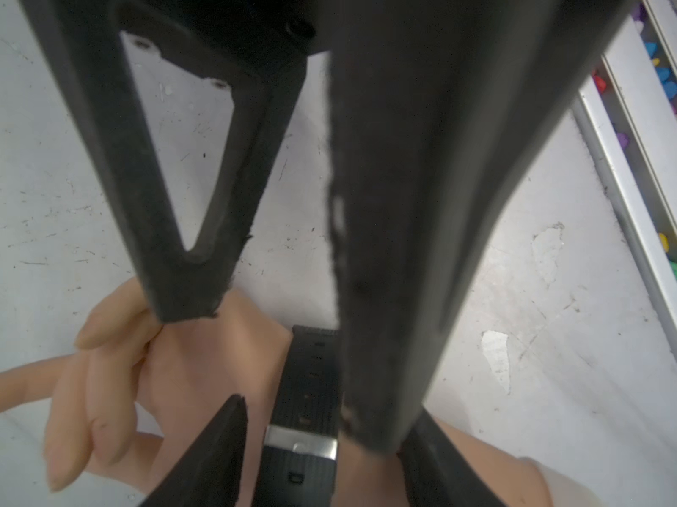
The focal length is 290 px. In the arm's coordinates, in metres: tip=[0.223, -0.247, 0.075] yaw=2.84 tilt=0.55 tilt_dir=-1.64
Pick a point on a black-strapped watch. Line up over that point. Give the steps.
Black-strapped watch: pixel (299, 453)
Where the gripper would land: (325, 410)
Offset right in the image ~ -0.005 m
Offset up in the image ~ -0.006 m
Image right, in the arm's axes = (cos(yaw), sin(yaw)) = (cos(2.84), sin(2.84)) = (-0.955, 0.297)
Image up, in the arm's axes = (-sin(yaw), cos(yaw)) = (-0.297, -0.955)
Move = offset right * image right + offset up * image up = -0.005 * (-0.955, 0.297) + (-0.006) * (-0.297, -0.955) = (0.007, 0.004) m
Target = tip + move = (0.223, -0.247) + (0.007, 0.004) = (0.230, -0.243) m
Distance to move = sqrt(0.007**2 + 0.004**2) = 0.008 m
Already lined up (within 0.02 m)? 0.008 < 0.02, so yes
